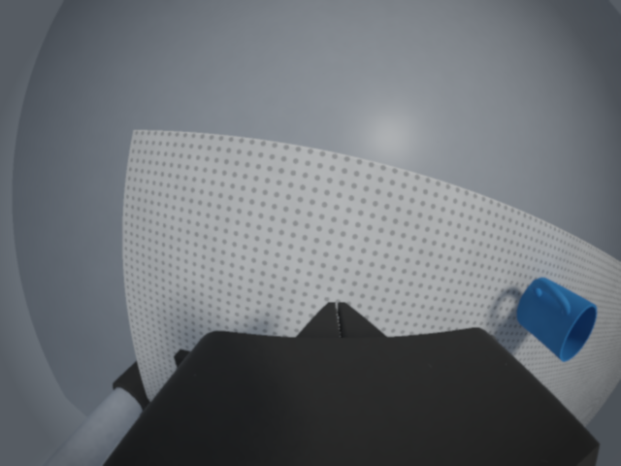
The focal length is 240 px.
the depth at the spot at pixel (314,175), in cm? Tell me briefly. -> That's 20.8 cm.
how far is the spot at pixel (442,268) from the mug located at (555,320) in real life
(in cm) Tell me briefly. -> About 14.7 cm apart.
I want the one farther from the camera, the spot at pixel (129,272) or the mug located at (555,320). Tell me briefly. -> The spot at pixel (129,272) lies farther out.
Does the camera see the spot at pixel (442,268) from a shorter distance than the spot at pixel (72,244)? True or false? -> True.
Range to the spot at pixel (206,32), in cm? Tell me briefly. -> Roughly 100.6 cm.
